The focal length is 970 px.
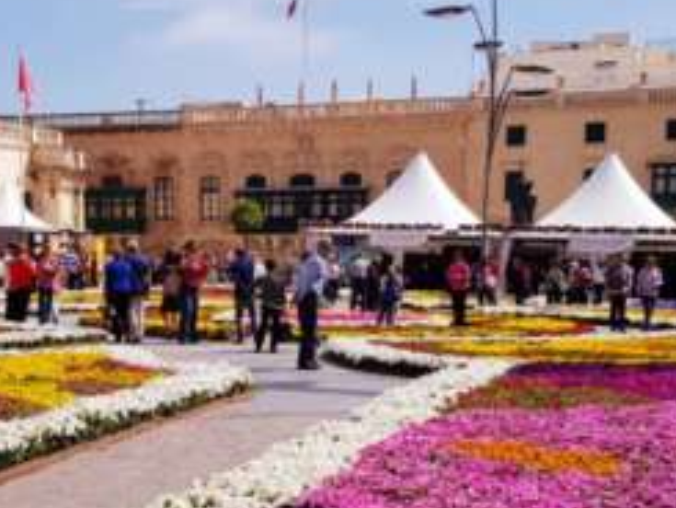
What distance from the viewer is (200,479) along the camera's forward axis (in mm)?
7540

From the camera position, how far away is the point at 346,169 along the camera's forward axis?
61642mm

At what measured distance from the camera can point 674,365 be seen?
14.6 metres

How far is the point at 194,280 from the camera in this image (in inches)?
731

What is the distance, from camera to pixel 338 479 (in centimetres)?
711

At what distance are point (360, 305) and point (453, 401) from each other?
17925 mm

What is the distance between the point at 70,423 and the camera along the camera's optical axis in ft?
29.5

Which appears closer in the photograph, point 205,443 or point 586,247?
point 205,443

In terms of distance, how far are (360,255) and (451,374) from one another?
21780 millimetres

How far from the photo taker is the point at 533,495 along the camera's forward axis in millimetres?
6819

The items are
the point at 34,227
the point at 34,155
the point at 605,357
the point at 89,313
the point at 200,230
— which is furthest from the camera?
the point at 200,230

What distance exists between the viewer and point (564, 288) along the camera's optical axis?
3248 cm

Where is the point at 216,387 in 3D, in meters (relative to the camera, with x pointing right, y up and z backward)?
(-1.51, -1.65, -11.86)

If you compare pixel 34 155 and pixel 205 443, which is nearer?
pixel 205 443

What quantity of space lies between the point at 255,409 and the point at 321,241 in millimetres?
23912

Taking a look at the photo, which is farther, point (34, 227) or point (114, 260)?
point (34, 227)

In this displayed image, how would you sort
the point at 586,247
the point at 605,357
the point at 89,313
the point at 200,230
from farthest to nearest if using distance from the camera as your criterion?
the point at 200,230, the point at 586,247, the point at 89,313, the point at 605,357

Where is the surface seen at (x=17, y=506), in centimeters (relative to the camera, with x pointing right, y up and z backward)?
(-241, -191, -708)

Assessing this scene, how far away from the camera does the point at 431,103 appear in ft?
197

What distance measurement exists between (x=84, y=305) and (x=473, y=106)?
3662 centimetres

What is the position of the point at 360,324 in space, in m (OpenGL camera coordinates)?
(0.45, -1.58, -22.06)

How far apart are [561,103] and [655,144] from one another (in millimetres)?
5588

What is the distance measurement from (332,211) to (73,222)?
16075 mm
